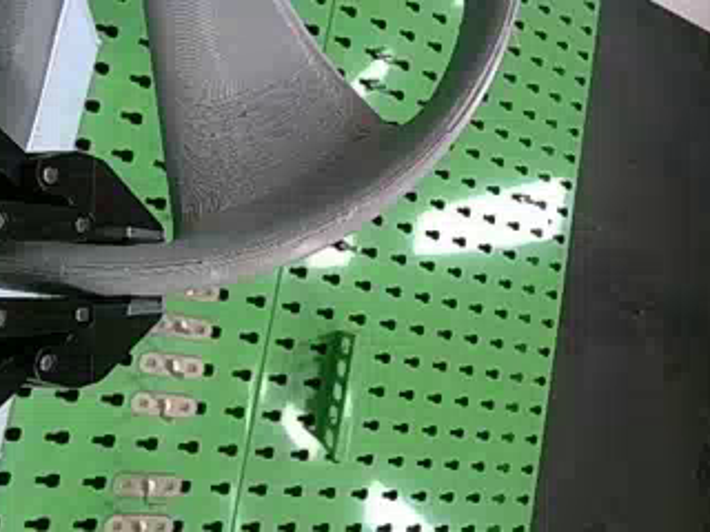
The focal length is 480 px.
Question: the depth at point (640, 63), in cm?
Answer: Looks like 100.6 cm.

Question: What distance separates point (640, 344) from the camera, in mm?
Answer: I'd estimate 992 mm.

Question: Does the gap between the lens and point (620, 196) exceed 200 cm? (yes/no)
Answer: No.

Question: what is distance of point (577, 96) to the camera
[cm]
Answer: 86.8 cm or so.

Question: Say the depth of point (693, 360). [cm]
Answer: It's 105.0 cm away.

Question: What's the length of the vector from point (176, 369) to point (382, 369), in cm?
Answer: I get 28.8 cm.

